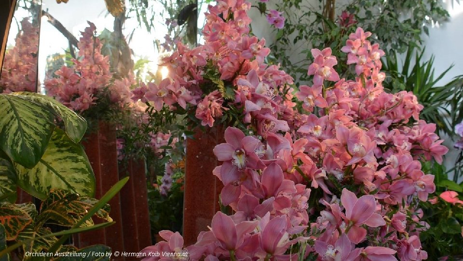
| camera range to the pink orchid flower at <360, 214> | 1.29 meters |
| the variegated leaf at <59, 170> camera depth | 1.44 meters |
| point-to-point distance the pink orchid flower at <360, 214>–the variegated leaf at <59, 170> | 0.77 meters |
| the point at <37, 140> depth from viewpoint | 1.27 meters |
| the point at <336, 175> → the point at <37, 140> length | 0.85 meters |
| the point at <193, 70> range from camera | 1.96 meters |
